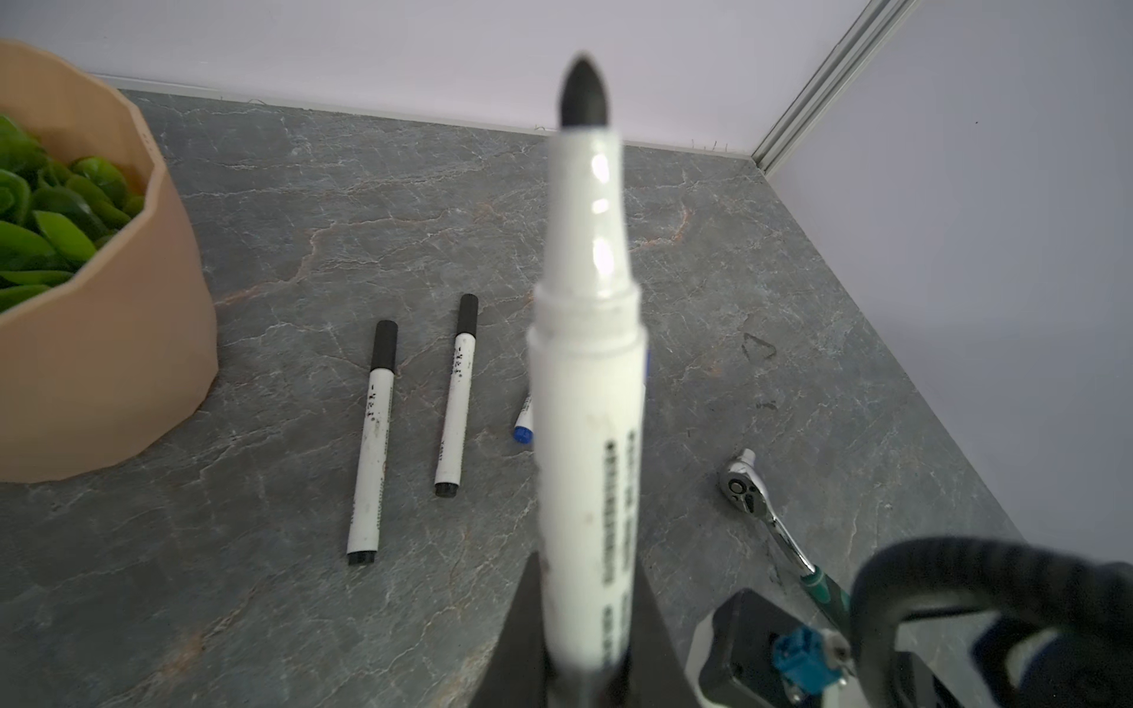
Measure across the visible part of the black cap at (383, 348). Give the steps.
True span ~ 3.1 cm
Edge pixels: (382, 368), (386, 320)
Apparent span = sqrt((386 - 382)**2 + (368 - 320)**2) = 48 px
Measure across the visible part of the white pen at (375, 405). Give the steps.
True span ~ 13.5 cm
Edge pixels: (361, 563), (384, 320)
Apparent span = sqrt((384 - 361)**2 + (563 - 320)**2) = 244 px
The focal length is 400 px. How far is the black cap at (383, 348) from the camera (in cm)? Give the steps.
Depth = focal length * true span / apparent span = 400 * 3.1 / 48 = 25.8 cm
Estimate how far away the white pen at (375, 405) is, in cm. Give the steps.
Depth = focal length * true span / apparent span = 400 * 13.5 / 244 = 22.1 cm
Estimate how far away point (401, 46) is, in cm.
36.2
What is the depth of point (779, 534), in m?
0.30
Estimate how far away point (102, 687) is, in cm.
16.0
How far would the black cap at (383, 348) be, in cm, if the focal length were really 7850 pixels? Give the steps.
Depth = focal length * true span / apparent span = 7850 * 3.1 / 48 = 507.0 cm
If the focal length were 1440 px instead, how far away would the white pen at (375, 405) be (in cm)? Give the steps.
Depth = focal length * true span / apparent span = 1440 * 13.5 / 244 = 79.7 cm
